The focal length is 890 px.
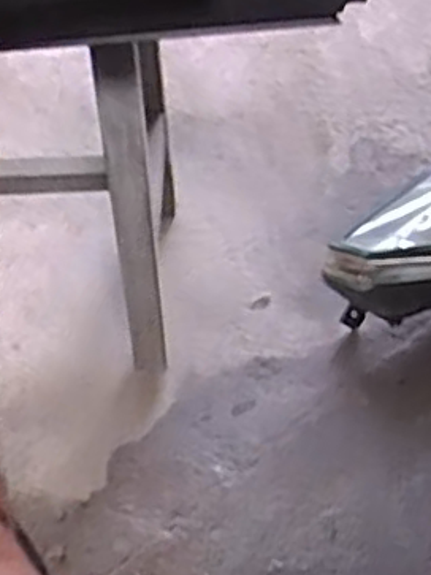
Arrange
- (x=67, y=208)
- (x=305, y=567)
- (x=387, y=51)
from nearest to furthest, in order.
(x=305, y=567) → (x=67, y=208) → (x=387, y=51)

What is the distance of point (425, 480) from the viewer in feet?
4.022

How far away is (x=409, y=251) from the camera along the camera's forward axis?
1.261 m

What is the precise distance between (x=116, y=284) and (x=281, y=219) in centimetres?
30.4

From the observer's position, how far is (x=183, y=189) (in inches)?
62.04

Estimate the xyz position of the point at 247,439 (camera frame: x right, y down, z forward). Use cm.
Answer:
(4.8, 22.4, 129.3)

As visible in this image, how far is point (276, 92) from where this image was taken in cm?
171.7

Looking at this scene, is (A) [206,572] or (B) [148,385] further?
(B) [148,385]

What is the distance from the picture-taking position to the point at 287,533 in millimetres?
1193

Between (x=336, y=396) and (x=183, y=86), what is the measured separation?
2.289 feet

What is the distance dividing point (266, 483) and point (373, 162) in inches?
26.10

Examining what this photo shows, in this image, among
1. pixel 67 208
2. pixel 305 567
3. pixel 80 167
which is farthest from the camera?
pixel 67 208

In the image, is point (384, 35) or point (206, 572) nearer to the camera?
point (206, 572)

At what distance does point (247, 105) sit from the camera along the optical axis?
5.570 feet

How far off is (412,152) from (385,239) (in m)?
0.407

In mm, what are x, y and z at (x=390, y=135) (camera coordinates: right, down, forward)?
(328, -284, 1661)

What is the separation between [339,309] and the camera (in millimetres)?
1408

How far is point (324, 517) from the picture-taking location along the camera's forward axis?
3.945 feet

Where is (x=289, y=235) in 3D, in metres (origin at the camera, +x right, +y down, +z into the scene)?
(0.128, -0.089, 1.530)

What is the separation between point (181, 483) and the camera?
1253mm

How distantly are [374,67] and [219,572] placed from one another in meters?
1.051

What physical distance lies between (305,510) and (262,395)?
20.2cm

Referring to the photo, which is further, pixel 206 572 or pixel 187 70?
pixel 187 70
